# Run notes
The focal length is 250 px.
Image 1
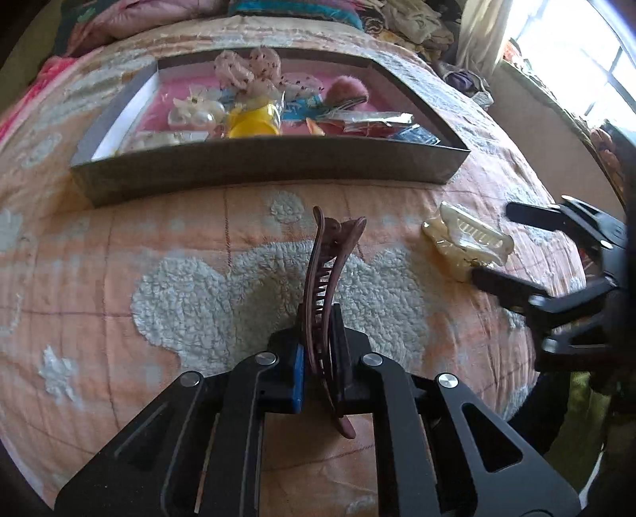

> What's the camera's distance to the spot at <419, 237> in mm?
161 mm.
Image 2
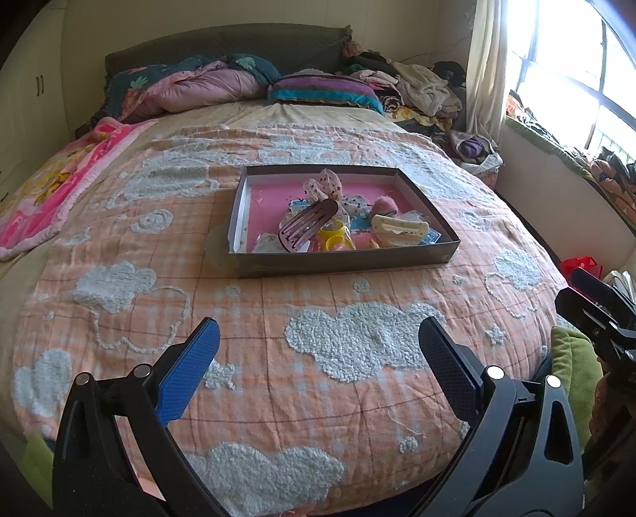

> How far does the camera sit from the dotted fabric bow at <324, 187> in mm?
373 mm.
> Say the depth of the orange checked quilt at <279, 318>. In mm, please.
239 mm.
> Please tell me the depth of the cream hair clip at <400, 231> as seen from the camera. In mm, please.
299 mm.
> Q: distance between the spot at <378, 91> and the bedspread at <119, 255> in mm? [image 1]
332 mm.
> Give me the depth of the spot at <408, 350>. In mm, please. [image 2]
230 mm.
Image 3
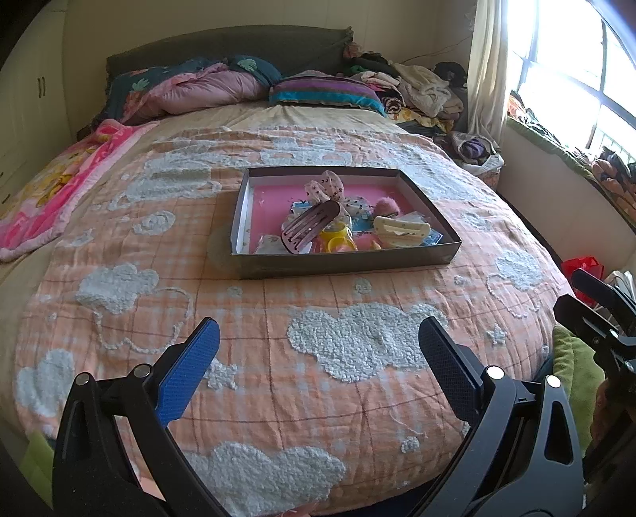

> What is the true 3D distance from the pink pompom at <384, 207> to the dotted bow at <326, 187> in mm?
96 mm.
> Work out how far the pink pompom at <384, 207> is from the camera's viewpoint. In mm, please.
354 mm.
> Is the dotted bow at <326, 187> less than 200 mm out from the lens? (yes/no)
No.
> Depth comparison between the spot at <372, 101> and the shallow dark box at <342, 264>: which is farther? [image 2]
The spot at <372, 101>.
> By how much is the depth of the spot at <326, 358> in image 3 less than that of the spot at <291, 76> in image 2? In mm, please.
841 mm.
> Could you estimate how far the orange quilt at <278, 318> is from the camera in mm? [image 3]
241 mm.
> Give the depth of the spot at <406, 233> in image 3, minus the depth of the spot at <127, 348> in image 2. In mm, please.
117 mm.
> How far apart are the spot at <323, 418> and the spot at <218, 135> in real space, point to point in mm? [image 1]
196 mm.
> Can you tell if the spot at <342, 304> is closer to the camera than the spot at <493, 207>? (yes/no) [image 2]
Yes.
